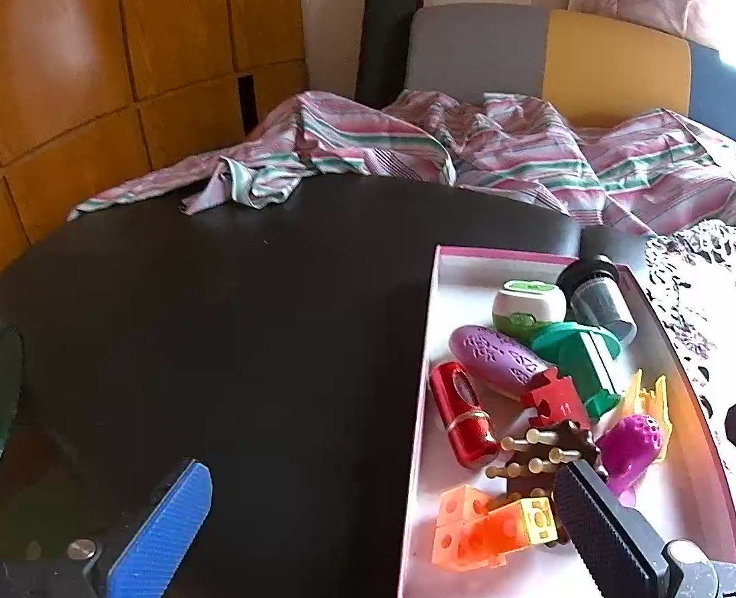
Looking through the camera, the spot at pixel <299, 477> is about 0.231m away.
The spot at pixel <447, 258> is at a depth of 0.370m.
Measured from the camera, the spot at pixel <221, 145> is 1.134m away.
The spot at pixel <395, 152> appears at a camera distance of 0.690m.
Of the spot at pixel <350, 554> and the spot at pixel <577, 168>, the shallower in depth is the spot at pixel <350, 554>.
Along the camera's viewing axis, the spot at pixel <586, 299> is 0.286m out.
